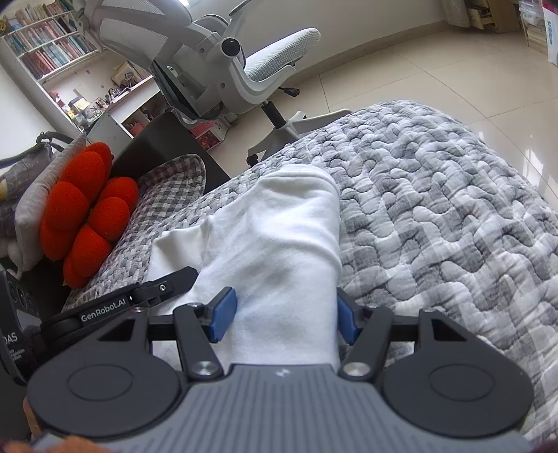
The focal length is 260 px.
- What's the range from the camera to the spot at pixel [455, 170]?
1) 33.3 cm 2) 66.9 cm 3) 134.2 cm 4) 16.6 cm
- 4
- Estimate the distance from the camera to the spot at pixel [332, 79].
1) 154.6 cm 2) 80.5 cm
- 1
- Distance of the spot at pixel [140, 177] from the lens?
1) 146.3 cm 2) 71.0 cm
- 2
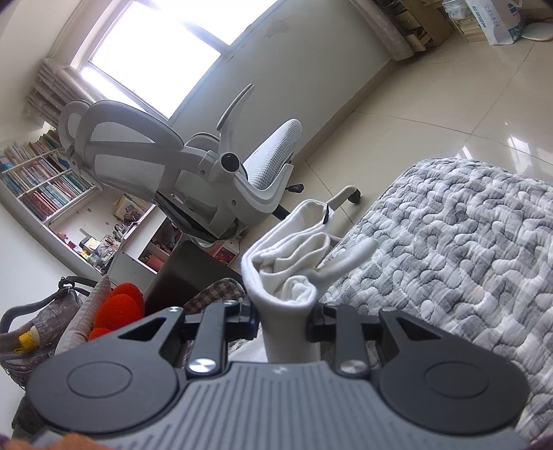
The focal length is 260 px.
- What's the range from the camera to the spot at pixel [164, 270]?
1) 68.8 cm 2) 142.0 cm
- 1
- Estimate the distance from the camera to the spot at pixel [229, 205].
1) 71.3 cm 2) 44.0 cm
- 1
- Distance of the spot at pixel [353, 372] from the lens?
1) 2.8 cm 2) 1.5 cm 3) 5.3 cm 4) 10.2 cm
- 3
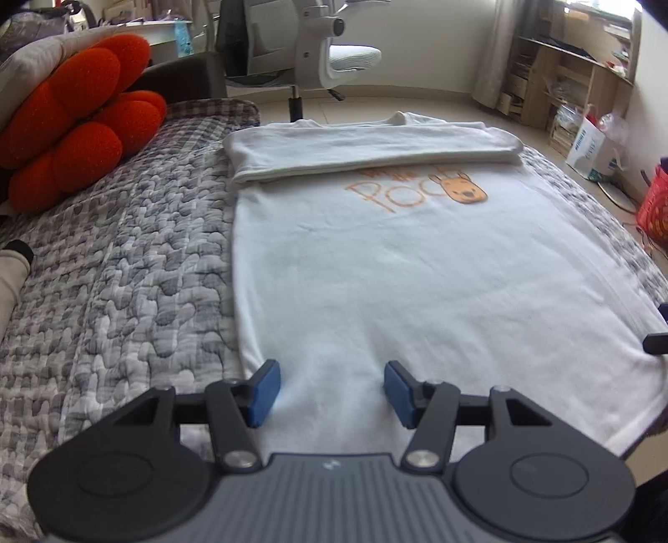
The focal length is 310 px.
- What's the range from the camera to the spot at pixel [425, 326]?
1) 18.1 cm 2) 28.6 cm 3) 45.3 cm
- 1
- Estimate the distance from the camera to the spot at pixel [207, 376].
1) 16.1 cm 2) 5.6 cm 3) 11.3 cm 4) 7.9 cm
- 1
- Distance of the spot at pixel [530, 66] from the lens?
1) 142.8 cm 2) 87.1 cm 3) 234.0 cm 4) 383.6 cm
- 1
